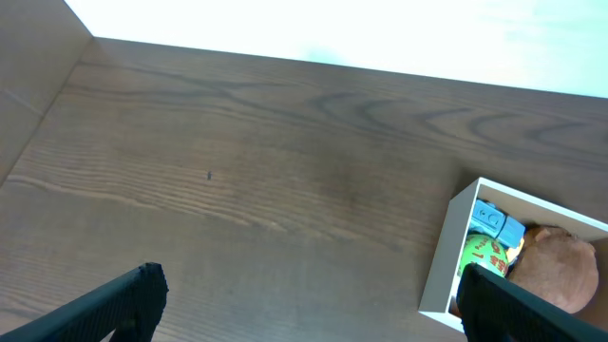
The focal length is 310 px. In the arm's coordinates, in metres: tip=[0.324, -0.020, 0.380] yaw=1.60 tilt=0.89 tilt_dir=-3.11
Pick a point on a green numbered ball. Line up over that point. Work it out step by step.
Green numbered ball: pixel (484, 252)
Where the gripper would land: (305, 306)
Error right in the image ≈ 0.226 m
Error up in the image ≈ 0.063 m
Image right, in the arm's axes = (cos(yaw), sin(yaw)) = (cos(1.60), sin(1.60)) = (-0.029, 1.000)
Image up, in the arm's axes = (-sin(yaw), cos(yaw)) = (-1.000, -0.029)
Move = error right × image right + error up × image up = 0.226 × (-0.029, 1.000) + 0.063 × (-1.000, -0.029) = (-0.070, 0.224) m
Target = tip + move = (0.324, -0.020) + (-0.070, 0.224) = (0.254, 0.204) m
Length of the move = √((-0.070)² + 0.224²) = 0.235 m
Lined up already (within 0.02 m)? 0.235 ≥ 0.02, so no
